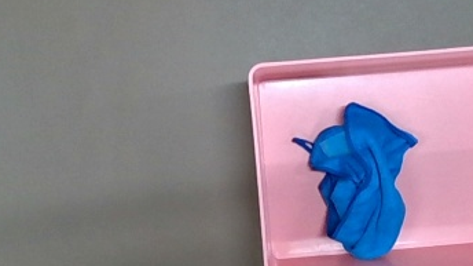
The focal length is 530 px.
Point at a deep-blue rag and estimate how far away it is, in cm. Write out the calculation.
Location: (360, 155)
Edges: (344, 110), (393, 245)
Size in the image = sqrt((393 - 344)^2 + (245 - 110)^2) = 144 px
Real size: about 16.6 cm
Distance from the camera = focal length * real size / size in the image = 530 * 16.6 / 144 = 61.1 cm
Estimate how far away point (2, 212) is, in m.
0.651
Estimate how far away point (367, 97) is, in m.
0.625
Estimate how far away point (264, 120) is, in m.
0.630
